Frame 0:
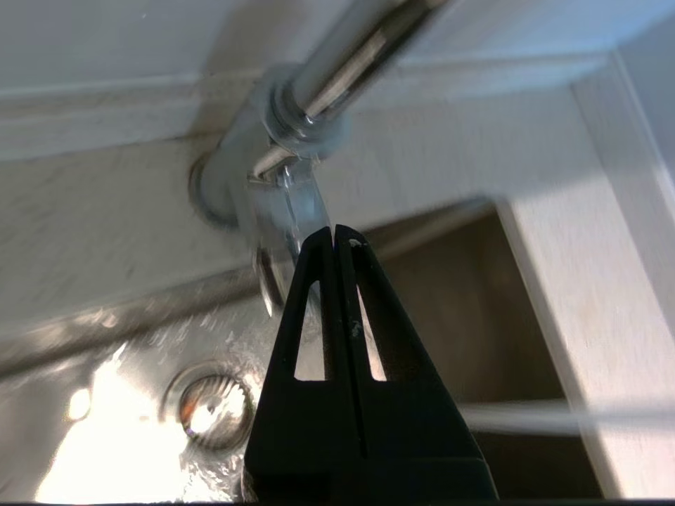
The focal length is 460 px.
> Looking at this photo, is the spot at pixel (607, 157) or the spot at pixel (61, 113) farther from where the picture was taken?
The spot at pixel (607, 157)
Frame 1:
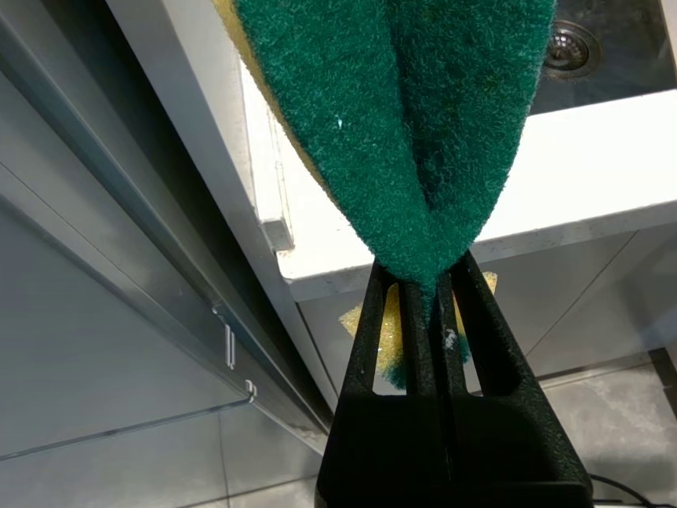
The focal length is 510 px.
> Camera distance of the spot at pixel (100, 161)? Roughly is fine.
218 millimeters
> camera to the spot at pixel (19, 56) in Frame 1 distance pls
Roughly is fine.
169 millimeters
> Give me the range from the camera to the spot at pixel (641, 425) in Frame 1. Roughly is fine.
1064 millimeters
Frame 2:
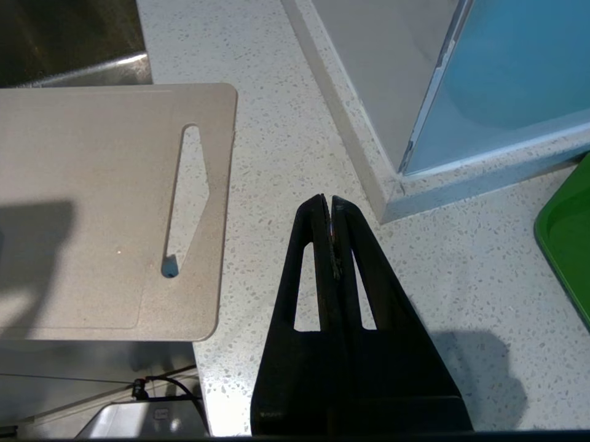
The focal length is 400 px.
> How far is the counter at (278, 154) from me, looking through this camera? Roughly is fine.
374 millimeters
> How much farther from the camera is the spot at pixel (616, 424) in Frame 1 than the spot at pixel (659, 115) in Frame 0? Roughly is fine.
623 millimeters
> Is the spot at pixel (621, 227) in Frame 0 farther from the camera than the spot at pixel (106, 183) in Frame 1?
Yes
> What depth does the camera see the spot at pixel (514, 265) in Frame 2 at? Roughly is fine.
325 millimeters
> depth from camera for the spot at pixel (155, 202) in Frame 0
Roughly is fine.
295 millimeters
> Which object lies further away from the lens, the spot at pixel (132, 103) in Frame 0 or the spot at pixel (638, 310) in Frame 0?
The spot at pixel (638, 310) in Frame 0
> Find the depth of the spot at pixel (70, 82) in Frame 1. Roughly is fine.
191 millimeters
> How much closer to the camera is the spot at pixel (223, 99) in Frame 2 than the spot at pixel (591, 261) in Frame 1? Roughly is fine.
84 millimeters
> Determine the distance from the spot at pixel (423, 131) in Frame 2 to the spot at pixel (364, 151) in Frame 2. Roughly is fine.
66 millimeters
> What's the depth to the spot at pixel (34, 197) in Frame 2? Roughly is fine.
359 millimeters
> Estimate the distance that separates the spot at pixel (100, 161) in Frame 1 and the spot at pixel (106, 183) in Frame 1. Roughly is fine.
15 millimeters
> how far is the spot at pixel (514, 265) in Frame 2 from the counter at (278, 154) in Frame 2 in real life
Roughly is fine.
225 millimeters
